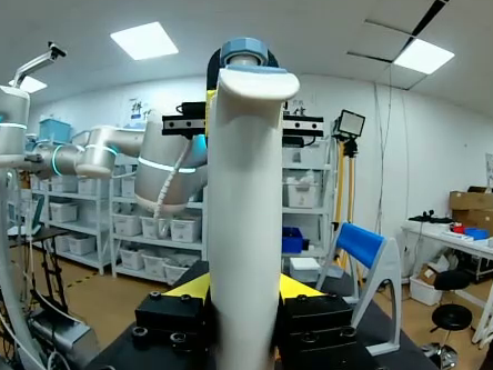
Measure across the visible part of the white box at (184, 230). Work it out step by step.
Physical span ≈ 30.3 cm
Edges: (171, 230), (200, 230)
Span in the image = 200 − 171 = 29 px
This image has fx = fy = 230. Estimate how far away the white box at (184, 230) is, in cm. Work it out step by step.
Depth = focal length × physical span ÷ span in the image = 230 × 30.3 ÷ 29 = 240.3 cm
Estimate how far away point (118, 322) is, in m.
1.46
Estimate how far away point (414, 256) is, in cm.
243.4
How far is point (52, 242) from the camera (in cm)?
126.4
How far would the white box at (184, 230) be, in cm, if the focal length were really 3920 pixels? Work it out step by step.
Depth = focal length × physical span ÷ span in the image = 3920 × 30.3 ÷ 29 = 4095.7 cm
